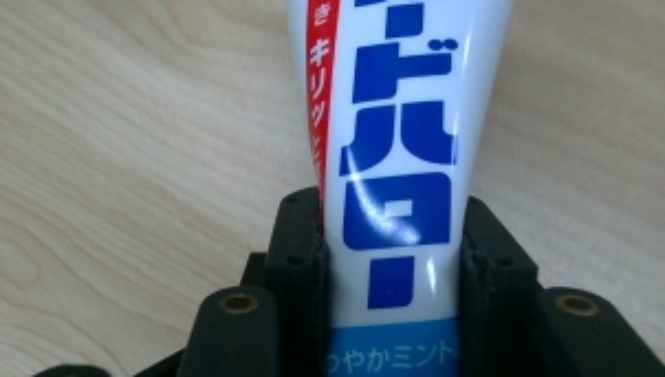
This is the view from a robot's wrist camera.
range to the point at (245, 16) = 166 millimetres
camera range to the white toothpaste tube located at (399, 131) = 88 millimetres
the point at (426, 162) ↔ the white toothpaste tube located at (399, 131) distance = 7 millimetres
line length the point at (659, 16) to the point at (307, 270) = 144 millimetres
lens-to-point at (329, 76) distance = 92 millimetres
